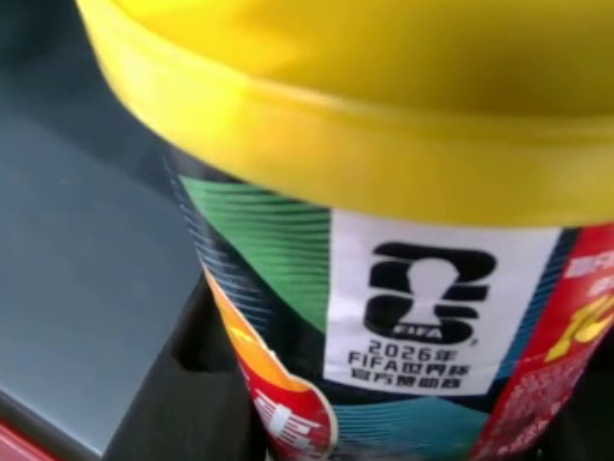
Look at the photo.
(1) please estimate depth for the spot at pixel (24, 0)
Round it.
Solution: around 14 inches
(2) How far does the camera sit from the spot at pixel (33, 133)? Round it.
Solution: around 13 inches
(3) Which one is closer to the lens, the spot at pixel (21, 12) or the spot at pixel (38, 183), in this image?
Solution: the spot at pixel (38, 183)
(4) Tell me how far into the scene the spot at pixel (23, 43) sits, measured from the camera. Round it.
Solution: around 14 inches
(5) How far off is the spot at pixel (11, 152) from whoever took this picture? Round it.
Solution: around 12 inches
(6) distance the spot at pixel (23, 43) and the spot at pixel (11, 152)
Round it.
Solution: around 3 inches
